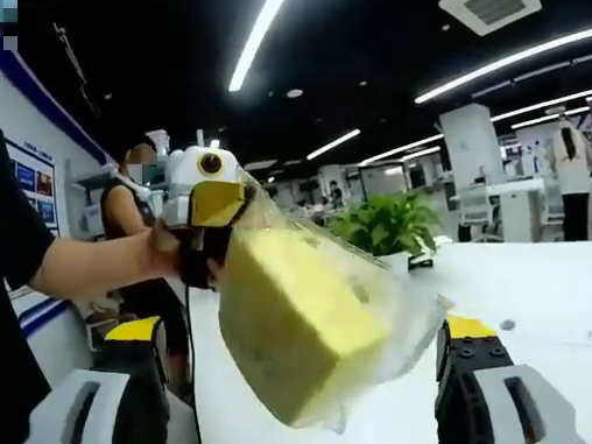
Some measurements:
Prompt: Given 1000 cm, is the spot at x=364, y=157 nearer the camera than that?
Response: yep

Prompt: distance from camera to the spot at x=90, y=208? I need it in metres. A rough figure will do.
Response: The spot at x=90, y=208 sits about 1.83 m away.

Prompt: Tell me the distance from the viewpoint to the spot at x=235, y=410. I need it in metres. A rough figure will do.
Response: I'd estimate 0.34 m.

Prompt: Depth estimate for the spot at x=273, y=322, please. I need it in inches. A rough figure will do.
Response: The depth is 3 in.

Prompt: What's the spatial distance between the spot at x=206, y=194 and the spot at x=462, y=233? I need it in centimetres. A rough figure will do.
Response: Somewhere around 371 cm.

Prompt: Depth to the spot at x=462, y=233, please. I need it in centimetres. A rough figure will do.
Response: Roughly 294 cm from the viewpoint.

